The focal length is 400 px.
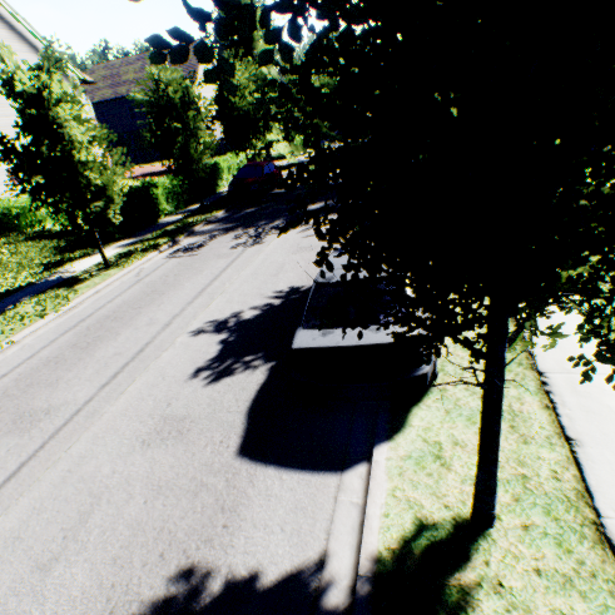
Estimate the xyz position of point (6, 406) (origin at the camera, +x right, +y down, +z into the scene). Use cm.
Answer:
(-534, 177, 703)

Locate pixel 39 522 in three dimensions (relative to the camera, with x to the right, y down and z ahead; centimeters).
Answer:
(-316, 255, 457)

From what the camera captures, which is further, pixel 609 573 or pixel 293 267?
pixel 293 267

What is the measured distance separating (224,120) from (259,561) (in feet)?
81.1

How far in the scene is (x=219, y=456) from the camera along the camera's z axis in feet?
16.8

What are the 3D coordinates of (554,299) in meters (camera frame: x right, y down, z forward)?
(1.83, -0.05, 2.97)

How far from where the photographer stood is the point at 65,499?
4.84 m

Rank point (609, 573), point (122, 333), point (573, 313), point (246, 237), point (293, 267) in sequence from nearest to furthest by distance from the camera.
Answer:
1. point (609, 573)
2. point (573, 313)
3. point (122, 333)
4. point (293, 267)
5. point (246, 237)

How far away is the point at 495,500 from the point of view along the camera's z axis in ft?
11.4

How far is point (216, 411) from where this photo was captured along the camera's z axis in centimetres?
597

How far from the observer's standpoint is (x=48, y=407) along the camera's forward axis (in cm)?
678

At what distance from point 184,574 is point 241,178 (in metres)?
20.8

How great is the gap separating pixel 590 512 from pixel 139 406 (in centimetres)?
604

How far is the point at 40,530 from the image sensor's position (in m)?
4.47

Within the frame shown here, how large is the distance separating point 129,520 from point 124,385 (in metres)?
3.10

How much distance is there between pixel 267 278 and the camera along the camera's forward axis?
10.8 meters

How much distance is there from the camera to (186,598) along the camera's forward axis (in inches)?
139

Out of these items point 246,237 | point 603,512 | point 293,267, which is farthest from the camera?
point 246,237

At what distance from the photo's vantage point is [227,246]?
14501mm

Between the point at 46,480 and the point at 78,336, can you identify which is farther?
the point at 78,336

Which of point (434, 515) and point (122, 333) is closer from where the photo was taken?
point (434, 515)

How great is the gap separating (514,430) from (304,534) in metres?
2.69

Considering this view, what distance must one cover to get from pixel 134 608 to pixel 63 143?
531 inches
